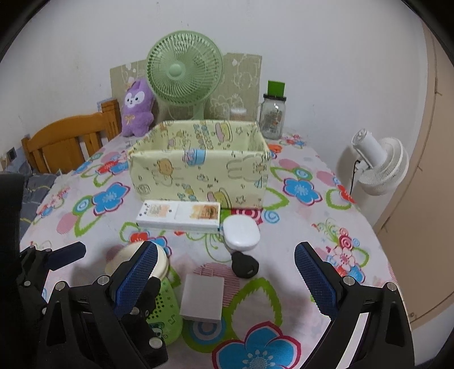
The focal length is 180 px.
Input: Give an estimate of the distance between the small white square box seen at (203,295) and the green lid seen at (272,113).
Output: Looks like 494 mm.
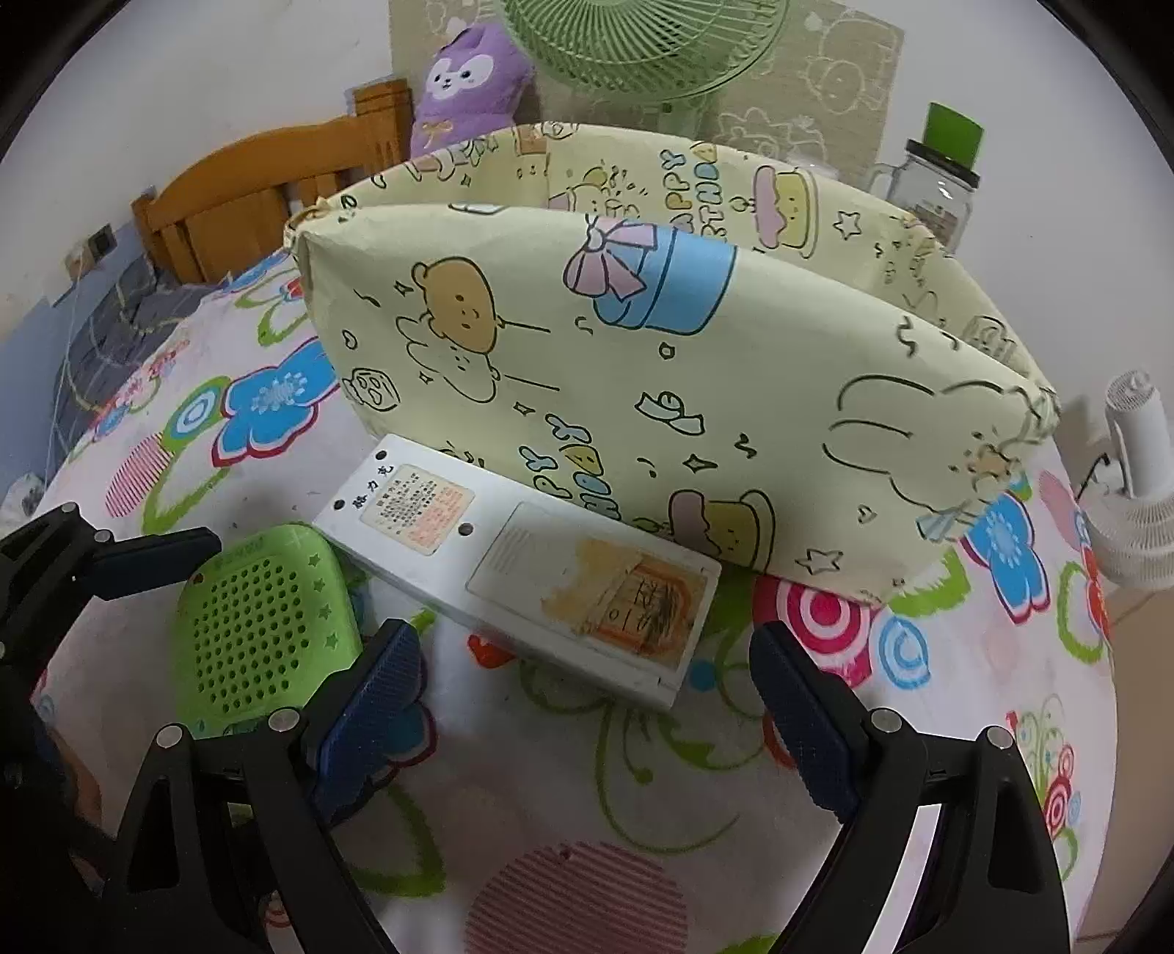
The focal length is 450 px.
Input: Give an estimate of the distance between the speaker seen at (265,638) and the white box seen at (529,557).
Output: Looks like 83 mm.
